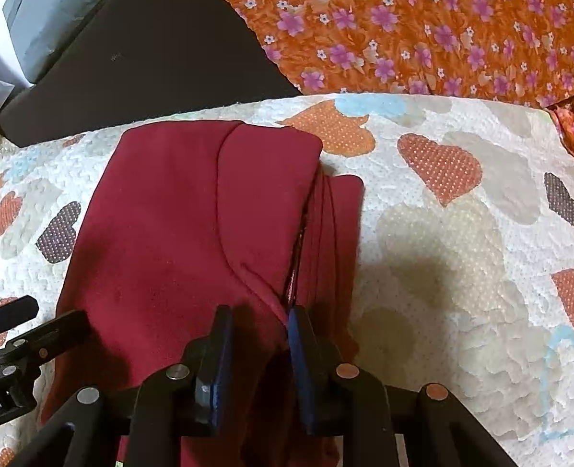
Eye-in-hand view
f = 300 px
How far does the camera sit from the heart-patterned quilt at (469, 245)?
A) 0.206 metres B) 0.102 metres
Answer: A
Which one's nearer, the spot at (205, 419) or the spot at (12, 274)?
A) the spot at (12, 274) B) the spot at (205, 419)
Answer: B
Work out how far the spot at (237, 47) is from the camera's viewpoint.
A) 0.542 metres B) 0.316 metres
Answer: B
Of the two, the spot at (65, 236) and the spot at (220, 359), which is closest to the camera?
A) the spot at (65, 236) B) the spot at (220, 359)
Answer: B
Which one is closer to the lens, the spot at (464, 250) or the spot at (445, 68), in this image?
A) the spot at (445, 68) B) the spot at (464, 250)
Answer: B
Please determine how far apart the heart-patterned quilt at (469, 245) and the spot at (445, 68) are.
A) 0.128 metres B) 0.259 metres
Answer: B
